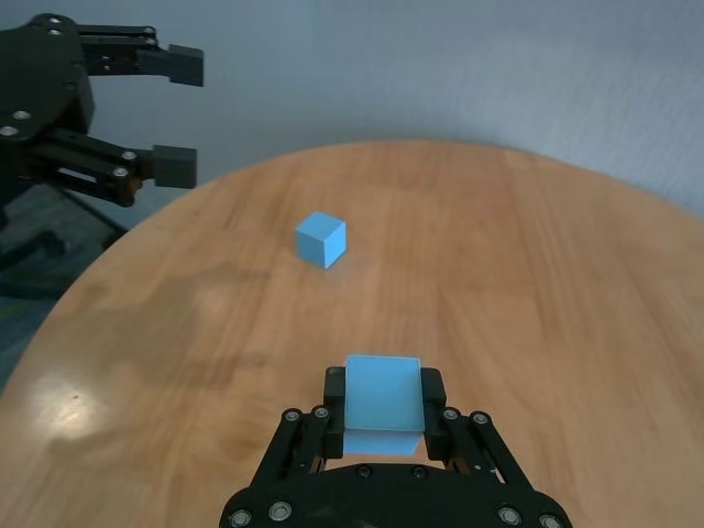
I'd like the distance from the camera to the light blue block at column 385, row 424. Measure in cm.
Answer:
14.8 centimeters
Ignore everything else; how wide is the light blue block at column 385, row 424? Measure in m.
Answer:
0.027 meters
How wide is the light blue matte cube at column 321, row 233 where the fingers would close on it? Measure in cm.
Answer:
4.5 centimeters
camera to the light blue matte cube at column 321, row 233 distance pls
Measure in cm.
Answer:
34.1 centimeters
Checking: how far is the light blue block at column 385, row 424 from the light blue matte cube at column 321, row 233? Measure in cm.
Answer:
21.2 centimeters
